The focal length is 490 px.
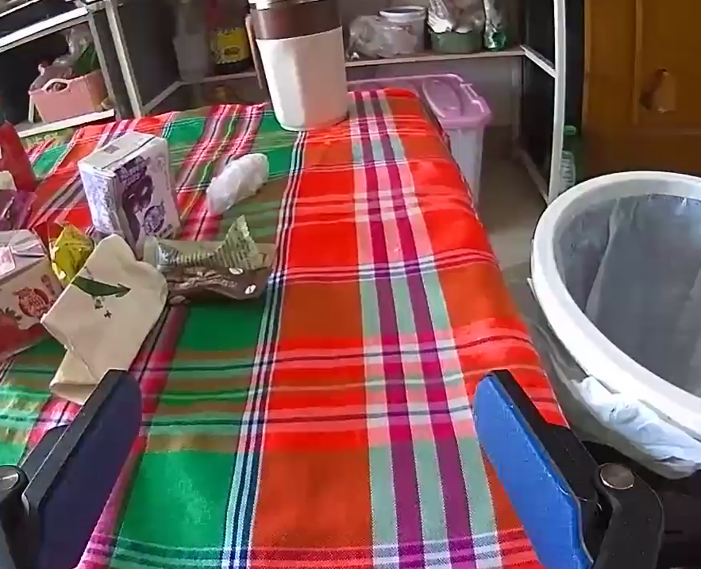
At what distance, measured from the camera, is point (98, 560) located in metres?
0.142

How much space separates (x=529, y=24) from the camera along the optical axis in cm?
112.8

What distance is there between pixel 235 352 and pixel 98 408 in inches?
5.49

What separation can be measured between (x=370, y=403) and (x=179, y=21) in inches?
51.03

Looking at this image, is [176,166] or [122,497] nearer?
[122,497]

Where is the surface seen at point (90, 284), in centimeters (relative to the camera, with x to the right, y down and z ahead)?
(-12.1, 0.1, 20.6)

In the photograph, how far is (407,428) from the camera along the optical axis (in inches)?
7.37

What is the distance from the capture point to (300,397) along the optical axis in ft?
0.673

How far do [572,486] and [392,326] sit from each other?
0.164m

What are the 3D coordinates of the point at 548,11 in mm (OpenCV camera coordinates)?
(524, -680, 1037)

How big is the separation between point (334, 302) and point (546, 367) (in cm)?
11.4

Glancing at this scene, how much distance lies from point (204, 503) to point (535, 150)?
1361 mm

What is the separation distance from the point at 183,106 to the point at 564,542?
143.8 centimetres

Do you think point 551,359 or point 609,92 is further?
point 609,92

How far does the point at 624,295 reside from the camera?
35.2cm

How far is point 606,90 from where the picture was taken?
3.484 feet

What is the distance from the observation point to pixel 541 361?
0.754 ft

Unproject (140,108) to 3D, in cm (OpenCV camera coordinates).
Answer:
(-49.8, -42.0, 104.1)

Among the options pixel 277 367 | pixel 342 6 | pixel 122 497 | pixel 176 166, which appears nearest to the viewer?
pixel 122 497

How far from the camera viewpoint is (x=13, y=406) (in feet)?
0.673

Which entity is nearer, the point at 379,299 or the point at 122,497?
the point at 122,497

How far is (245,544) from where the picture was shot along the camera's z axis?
0.496ft

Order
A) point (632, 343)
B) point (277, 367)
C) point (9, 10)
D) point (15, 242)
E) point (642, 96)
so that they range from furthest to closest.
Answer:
point (642, 96) → point (9, 10) → point (632, 343) → point (15, 242) → point (277, 367)
